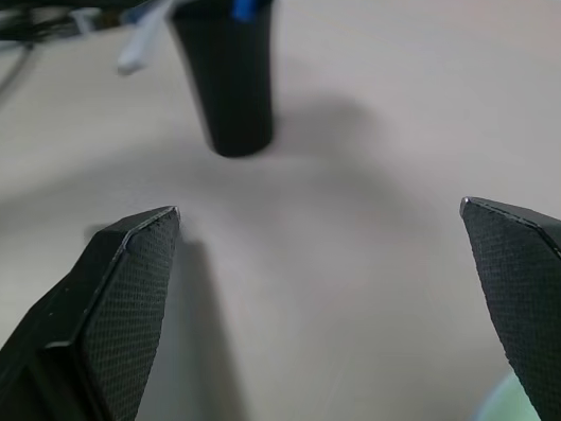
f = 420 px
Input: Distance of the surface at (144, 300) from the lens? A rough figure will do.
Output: approximately 8cm
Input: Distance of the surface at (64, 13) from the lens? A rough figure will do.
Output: approximately 18cm
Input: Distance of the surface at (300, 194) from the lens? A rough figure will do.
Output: approximately 31cm
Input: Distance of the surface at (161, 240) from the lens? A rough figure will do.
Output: approximately 9cm
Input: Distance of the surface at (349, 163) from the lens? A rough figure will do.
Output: approximately 33cm
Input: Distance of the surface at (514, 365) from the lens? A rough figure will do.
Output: approximately 8cm
